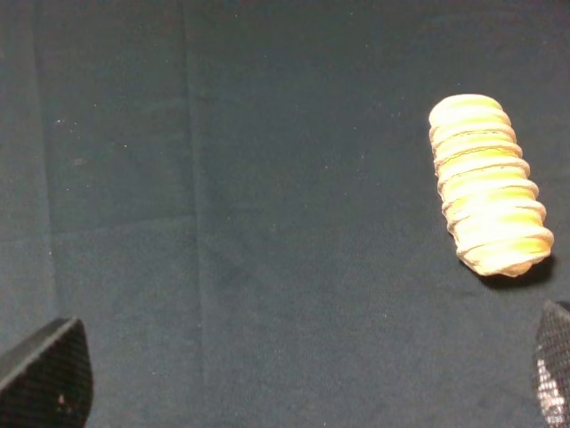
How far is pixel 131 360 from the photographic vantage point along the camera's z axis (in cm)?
34.8

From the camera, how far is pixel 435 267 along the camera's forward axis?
0.380 m

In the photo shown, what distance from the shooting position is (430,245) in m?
0.389

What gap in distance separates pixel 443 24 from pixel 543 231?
241mm

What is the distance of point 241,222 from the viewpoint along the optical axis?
0.398 m

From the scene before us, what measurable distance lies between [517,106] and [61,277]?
0.378m

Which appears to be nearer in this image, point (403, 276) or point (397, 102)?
point (403, 276)

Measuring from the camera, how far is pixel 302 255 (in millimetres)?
385

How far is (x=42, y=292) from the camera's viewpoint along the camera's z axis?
0.370m

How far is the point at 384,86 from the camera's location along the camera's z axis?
1.521 ft

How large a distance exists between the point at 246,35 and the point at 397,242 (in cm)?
24.0

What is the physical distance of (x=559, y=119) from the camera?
44.5cm

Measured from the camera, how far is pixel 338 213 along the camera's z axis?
0.402 meters

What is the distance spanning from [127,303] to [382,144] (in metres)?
0.227

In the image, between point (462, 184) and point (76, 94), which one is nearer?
point (462, 184)

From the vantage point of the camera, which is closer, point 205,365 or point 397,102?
point 205,365

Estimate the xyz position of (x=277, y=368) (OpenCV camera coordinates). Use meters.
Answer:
(-0.004, 0.100, 0.345)

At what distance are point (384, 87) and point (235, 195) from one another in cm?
16.3

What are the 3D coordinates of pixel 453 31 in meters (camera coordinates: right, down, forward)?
(0.154, -0.163, 0.497)

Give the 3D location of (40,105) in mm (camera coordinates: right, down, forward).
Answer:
(-201, -87, 451)

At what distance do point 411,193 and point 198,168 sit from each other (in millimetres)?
164
